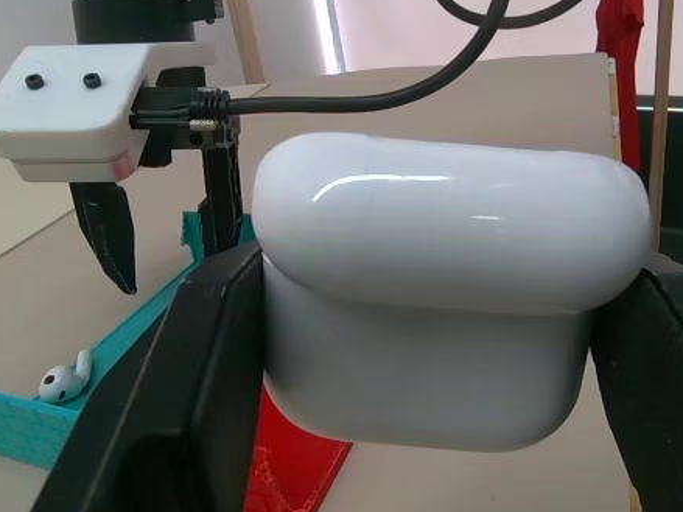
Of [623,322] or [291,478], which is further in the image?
[291,478]

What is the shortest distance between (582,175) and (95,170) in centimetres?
17.6

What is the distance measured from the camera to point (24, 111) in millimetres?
198

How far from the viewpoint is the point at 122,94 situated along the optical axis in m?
0.20

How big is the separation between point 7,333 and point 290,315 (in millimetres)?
289

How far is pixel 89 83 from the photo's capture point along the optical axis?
0.668ft

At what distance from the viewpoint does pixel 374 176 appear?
0.247ft

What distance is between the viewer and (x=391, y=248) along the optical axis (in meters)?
0.07

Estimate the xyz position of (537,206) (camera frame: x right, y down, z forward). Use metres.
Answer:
(0.024, -0.006, 0.072)

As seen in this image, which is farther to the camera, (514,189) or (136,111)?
(136,111)

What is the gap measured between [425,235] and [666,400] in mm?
34

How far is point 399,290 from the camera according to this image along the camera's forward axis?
77mm

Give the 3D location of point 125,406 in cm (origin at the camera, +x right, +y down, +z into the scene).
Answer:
(-2.3, 1.6, 6.5)

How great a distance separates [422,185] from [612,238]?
24 mm

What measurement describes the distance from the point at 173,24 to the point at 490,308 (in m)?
0.23

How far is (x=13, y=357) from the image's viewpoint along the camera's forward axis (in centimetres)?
29.9

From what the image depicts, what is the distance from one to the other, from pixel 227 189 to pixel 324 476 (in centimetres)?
13.6

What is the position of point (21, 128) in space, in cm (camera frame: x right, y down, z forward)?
(-10.2, -4.1, 19.3)

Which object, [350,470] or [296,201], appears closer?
[296,201]

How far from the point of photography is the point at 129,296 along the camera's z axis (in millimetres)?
330

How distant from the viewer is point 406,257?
0.07m
